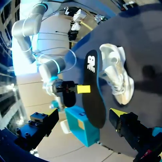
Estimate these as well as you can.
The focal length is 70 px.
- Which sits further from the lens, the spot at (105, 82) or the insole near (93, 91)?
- The spot at (105, 82) is further away.
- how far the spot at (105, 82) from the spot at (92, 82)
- 23.7 cm or so.
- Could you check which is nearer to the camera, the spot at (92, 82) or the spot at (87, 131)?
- That would be the spot at (92, 82).
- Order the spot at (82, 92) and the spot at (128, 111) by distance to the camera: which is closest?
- Pretty sure it's the spot at (82, 92).
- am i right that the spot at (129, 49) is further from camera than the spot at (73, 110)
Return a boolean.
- False
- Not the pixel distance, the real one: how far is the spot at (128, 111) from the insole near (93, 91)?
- roughly 26.0 cm
